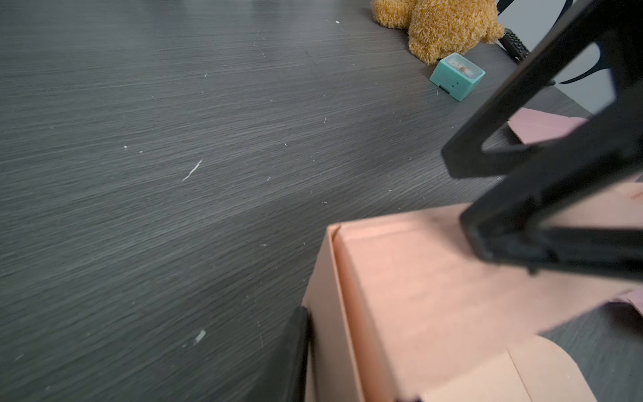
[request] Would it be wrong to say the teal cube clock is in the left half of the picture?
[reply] yes
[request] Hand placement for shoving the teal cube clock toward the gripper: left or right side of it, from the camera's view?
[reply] right
